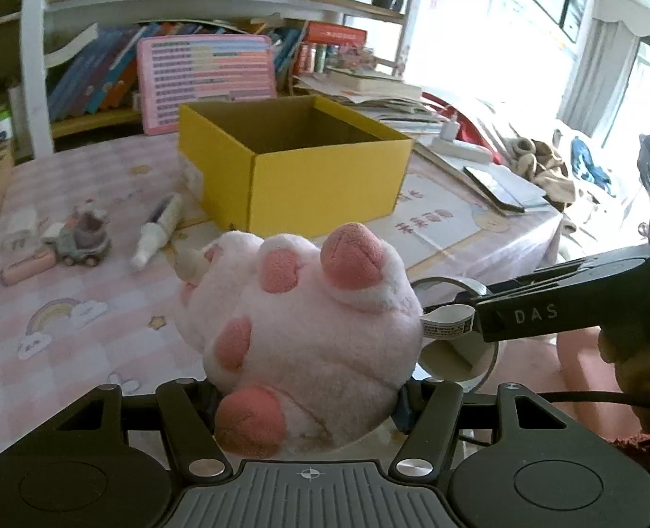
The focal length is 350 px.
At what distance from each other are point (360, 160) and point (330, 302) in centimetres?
32.0

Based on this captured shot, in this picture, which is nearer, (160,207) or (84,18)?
(160,207)

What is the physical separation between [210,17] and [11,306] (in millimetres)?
859

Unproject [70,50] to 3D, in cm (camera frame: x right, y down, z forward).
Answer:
(-47.8, -41.8, 45.4)

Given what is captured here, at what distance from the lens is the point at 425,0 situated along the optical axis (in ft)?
3.786

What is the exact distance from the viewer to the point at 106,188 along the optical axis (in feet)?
1.453

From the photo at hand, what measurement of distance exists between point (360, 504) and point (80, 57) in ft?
2.723

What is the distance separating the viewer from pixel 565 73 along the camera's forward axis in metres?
2.341

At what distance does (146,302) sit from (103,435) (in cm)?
26.7

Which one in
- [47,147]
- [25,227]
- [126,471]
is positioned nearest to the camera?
[126,471]

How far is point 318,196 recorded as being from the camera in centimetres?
38.7

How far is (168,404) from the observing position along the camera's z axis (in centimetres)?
8.1

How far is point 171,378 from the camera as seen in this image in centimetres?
24.8

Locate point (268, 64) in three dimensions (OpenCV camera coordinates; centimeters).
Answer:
(-12.9, -47.5, 73.7)

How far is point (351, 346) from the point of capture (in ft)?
0.322

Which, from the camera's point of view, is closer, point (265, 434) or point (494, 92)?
point (265, 434)

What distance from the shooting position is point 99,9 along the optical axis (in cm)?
56.5

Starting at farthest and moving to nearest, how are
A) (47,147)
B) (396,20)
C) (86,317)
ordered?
1. (396,20)
2. (47,147)
3. (86,317)

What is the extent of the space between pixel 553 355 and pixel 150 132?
40.60 inches

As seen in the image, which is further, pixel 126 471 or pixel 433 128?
pixel 433 128

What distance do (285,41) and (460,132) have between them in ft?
2.433

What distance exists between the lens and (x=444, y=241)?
1.589ft

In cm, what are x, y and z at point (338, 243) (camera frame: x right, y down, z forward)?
(0.4, -0.6, 10.4)
